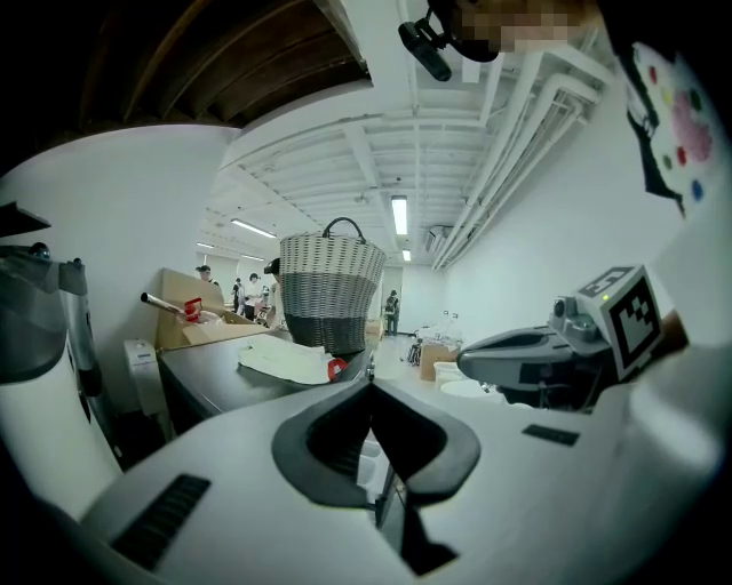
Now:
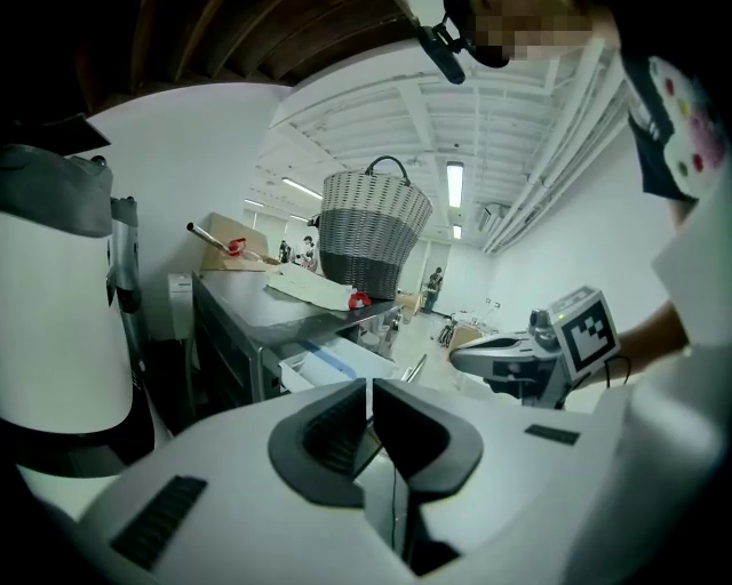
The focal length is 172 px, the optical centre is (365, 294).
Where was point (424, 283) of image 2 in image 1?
[383, 307]
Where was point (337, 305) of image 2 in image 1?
[317, 378]
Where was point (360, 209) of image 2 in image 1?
[321, 272]
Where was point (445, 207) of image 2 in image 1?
[393, 235]
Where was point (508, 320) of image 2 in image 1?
[467, 330]
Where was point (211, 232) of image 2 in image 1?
[164, 295]
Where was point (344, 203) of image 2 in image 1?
[305, 267]
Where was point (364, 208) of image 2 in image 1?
[325, 271]
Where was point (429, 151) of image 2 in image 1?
[374, 187]
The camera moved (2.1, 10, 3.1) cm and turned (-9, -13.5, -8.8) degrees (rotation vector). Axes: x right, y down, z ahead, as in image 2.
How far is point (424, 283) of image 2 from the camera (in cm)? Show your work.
Match in image 1: (383, 307)
Lens distortion: small
Corrected for the turn = (383, 307) rotated by (9, 13.5, 8.8) degrees = (425, 286)
Parallax in y = 286 - 283 = 3 px, too small to triangulate
Estimated depth ≈ 425.6 cm
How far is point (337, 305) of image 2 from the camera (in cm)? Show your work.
Match in image 1: (317, 378)
Lens distortion: too large to triangulate
Estimated depth ≈ 39.6 cm
